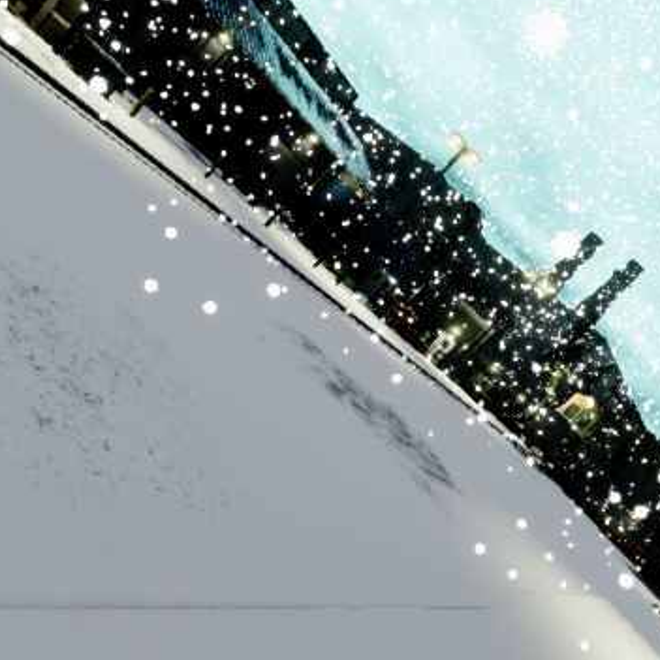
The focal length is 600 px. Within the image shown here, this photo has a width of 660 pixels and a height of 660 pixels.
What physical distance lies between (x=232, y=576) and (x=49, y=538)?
1313 mm

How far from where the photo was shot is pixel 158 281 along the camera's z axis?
10110 millimetres

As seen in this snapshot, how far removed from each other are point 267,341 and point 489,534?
23.0ft

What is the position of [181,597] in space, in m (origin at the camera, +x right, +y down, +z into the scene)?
(-0.94, 1.72, 3.86)

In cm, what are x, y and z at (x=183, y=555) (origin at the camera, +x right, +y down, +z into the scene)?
(-111, 173, 460)

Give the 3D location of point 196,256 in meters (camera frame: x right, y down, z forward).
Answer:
(-2.91, -1.59, 13.69)

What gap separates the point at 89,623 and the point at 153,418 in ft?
10.1

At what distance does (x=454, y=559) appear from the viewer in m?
10.1

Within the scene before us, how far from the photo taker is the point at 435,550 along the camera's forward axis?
9.75 m

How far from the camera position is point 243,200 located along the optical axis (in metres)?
32.2

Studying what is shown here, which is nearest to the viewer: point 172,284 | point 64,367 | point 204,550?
point 204,550

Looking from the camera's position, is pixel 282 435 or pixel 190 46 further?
pixel 190 46

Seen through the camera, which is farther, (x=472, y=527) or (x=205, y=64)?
(x=205, y=64)

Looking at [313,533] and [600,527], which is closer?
[313,533]

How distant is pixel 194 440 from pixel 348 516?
270 cm

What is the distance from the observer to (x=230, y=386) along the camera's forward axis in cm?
867

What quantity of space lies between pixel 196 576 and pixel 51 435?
1648 millimetres

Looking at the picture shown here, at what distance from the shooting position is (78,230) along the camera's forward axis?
9123 mm

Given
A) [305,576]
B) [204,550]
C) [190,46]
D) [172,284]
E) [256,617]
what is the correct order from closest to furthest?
[256,617], [204,550], [305,576], [172,284], [190,46]

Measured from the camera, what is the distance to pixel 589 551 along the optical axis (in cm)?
2767

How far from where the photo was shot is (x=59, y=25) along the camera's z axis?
2239 centimetres

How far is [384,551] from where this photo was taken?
802cm

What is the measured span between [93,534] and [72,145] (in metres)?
11.1
